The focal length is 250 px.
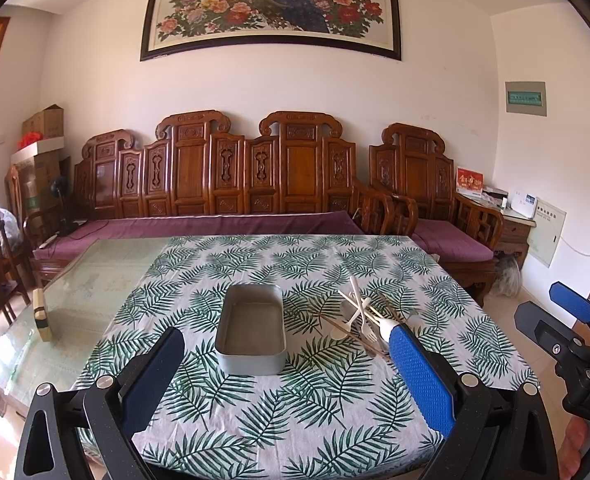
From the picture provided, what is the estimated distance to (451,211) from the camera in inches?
63.04

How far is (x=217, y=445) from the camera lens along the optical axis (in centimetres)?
25.5

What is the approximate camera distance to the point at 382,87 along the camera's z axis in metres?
1.427

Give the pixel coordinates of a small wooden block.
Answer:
(40,314)

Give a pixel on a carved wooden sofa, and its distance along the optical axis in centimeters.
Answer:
[246,190], 152.1 centimeters

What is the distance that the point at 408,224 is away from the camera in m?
1.081

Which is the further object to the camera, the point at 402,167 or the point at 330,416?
the point at 402,167

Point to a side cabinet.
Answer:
(509, 219)

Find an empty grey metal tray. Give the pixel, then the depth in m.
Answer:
(250,330), 0.487 m

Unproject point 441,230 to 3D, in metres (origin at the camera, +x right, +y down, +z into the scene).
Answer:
(0.909, -0.074, 1.391)

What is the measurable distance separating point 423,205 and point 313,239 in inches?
43.54

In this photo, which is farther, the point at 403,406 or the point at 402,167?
the point at 402,167

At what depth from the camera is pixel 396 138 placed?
1.537 meters

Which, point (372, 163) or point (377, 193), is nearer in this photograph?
point (377, 193)

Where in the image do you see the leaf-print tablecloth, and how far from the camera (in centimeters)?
(287, 408), 32.7 centimeters

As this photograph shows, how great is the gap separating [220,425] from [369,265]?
618 millimetres

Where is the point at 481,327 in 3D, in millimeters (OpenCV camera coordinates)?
(472, 209, 481)

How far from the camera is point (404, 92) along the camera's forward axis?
4.716 feet

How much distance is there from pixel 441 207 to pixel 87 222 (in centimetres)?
257.9

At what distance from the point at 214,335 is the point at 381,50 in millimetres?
1877

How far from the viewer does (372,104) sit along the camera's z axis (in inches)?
57.91

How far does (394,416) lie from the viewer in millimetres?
306
